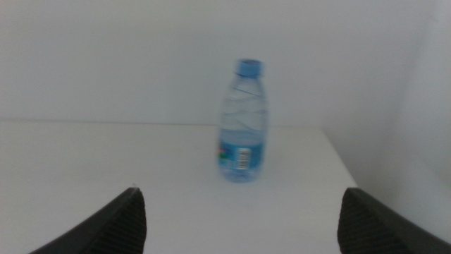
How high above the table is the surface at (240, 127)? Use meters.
It's 0.086 meters up.

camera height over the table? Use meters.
The camera is at 0.263 meters.

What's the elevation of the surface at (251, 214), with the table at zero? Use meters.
It's 0.000 meters up.

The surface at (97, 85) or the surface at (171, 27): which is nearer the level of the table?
The surface at (97, 85) is lower.

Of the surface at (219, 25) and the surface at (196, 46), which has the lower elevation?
The surface at (196, 46) is lower.

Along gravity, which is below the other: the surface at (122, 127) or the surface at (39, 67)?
It's the surface at (122, 127).

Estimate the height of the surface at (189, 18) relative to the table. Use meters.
Its height is 0.190 meters.

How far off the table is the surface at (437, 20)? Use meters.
Its height is 0.207 meters.

